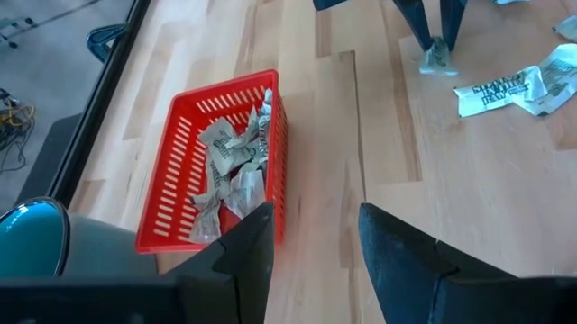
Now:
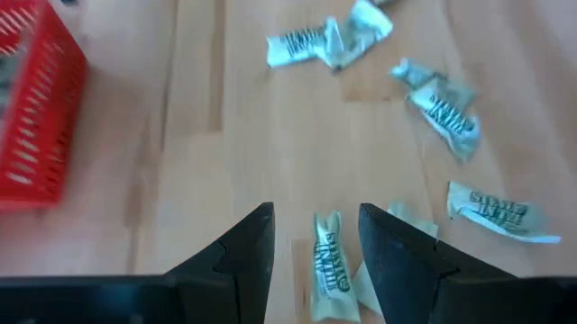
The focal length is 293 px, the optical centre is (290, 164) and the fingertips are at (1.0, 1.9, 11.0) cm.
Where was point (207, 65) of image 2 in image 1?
[395, 119]
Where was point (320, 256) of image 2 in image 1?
out of view
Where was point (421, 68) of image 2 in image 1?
out of view
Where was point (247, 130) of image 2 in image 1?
[448, 180]
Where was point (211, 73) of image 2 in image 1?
[400, 126]
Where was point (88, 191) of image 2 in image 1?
[305, 233]
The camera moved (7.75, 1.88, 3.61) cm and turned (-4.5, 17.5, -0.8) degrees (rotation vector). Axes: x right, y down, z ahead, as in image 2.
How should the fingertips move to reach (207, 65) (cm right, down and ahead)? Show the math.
Same point in image 1: (395, 119)
Lens distortion: small
Without the rotation = (395, 119) rotated by (4.5, -17.5, 0.8) degrees = (303, 99)
Shift in x = 303 - 207 = 96 px
Pixels from centre = 303 - 290 = 13 px
Depth = (focal length × move right - pixels from centre × move ahead) / shift = (293 × 7.75 - 13 × 3.61) / 96 = (2270.75 - 46.93) / 96 = 2223.82 / 96 = 23.2 cm
Right of the camera = (x - centre x) × depth / focal length = (207 - 290) × 23.2 / 293 = -6.6 cm
Down from the camera = (y - centre y) × depth / focal length = (65 - 164) × 23.2 / 293 = -7.8 cm
From the fingertips = (right, down, depth) - fingertips = (-6.6, -7.8, 23.2) - (1.0, 1.9, 11.0) = (-7.6, -9.7, 12.2) cm
Between the fingers? no
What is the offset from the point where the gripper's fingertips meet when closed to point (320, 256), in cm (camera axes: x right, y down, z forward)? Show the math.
Same point in image 1: out of view, so can't triangulate
Depth ≈ 16.3 cm
Right of the camera = (x - centre x) × depth / focal length = (320 - 290) × 16.3 / 293 = 1.7 cm
Down from the camera = (y - centre y) × depth / focal length = (256 - 164) × 16.3 / 293 = 5.1 cm
From the fingertips = (right, down, depth) - fingertips = (1.7, 5.1, 16.3) - (1.0, 1.9, 11.0) = (0.7, 3.2, 5.3) cm
Between the fingers? no
